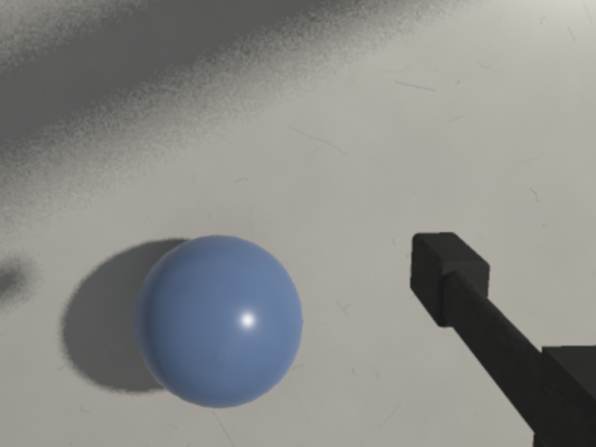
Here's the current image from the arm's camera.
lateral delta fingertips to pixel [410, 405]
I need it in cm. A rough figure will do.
Around 10cm right.
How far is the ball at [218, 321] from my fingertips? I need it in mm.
About 103mm from the ball at [218, 321].
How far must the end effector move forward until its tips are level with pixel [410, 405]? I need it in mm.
150mm.
